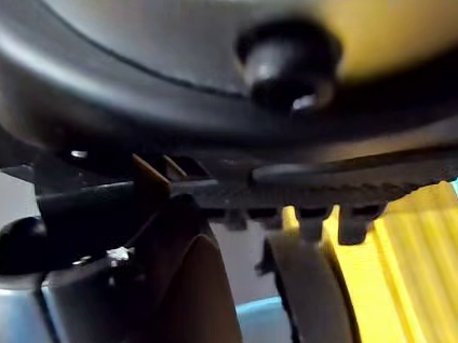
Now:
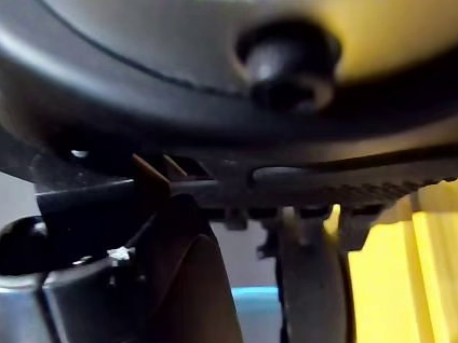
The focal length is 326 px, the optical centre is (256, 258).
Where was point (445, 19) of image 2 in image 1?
on the gripper
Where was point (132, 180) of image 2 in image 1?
on the gripper
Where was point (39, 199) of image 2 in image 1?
on the gripper
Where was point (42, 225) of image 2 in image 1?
on the gripper
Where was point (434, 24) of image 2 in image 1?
on the gripper
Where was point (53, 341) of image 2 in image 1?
on the gripper
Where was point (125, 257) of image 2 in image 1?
on the gripper
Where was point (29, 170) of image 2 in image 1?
on the gripper
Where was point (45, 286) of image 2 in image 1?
on the gripper
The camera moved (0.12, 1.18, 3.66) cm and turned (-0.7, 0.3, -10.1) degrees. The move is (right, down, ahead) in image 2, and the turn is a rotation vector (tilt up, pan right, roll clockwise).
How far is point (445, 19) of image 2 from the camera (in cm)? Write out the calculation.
Same point in image 1: it moves with the camera, so can't triangulate
Depth by eye ≈ 4.3 cm
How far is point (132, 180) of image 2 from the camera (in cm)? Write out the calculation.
Same point in image 1: it moves with the camera, so can't triangulate
Depth by eye ≈ 5.9 cm
